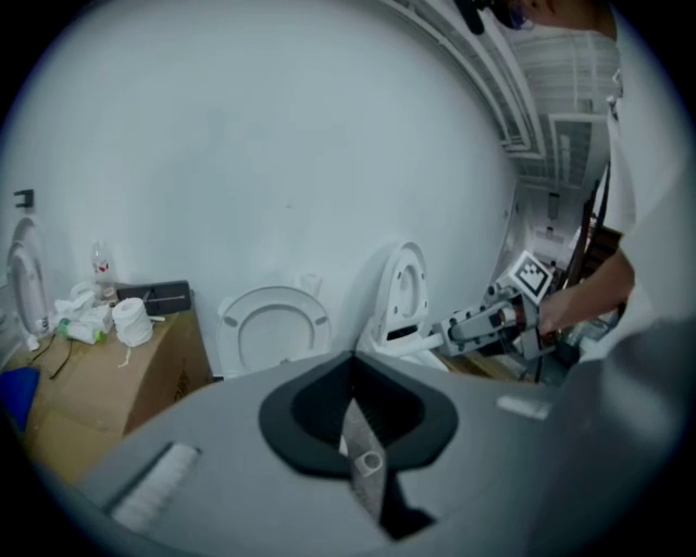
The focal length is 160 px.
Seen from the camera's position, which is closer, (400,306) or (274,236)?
(274,236)

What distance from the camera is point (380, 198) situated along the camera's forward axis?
0.834 metres

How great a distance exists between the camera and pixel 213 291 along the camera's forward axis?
60.8 centimetres

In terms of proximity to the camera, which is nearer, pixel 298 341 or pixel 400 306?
pixel 298 341

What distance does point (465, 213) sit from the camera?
4.158 ft

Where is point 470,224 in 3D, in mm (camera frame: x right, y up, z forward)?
(1180, 483, 1359)

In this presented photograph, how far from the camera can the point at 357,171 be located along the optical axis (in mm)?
728

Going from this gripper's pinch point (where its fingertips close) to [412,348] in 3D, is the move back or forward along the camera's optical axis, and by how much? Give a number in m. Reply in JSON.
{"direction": "forward", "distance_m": 0.126}

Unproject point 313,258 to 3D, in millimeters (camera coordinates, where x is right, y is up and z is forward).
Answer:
(-174, 75, 779)

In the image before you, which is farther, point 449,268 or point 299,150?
point 449,268

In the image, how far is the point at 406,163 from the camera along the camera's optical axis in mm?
830

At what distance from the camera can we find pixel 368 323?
100.8 cm

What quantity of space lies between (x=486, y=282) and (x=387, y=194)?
231.2 cm

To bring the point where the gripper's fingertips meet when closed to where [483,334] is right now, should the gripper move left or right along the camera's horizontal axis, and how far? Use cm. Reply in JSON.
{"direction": "right", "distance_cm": 18.2}

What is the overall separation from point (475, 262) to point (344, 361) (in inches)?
85.62

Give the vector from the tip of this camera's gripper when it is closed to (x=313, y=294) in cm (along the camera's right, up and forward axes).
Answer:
(-12.9, -1.6, 43.3)

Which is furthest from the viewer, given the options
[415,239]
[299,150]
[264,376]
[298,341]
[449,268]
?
[449,268]

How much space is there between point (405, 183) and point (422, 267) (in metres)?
0.527

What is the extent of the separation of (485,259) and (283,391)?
2.534 meters

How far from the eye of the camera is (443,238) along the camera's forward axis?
1.202 m

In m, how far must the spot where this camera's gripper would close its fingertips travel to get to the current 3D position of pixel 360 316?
0.961

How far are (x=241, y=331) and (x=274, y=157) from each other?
2.173 feet

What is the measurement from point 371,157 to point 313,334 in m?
0.861

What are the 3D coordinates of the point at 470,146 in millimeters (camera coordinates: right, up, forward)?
(1078, 1143, 1041)

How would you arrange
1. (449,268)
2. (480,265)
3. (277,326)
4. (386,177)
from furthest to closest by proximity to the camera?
(480,265)
(449,268)
(386,177)
(277,326)

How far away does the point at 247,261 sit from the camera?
0.642m

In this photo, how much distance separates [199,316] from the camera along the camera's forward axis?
603 mm
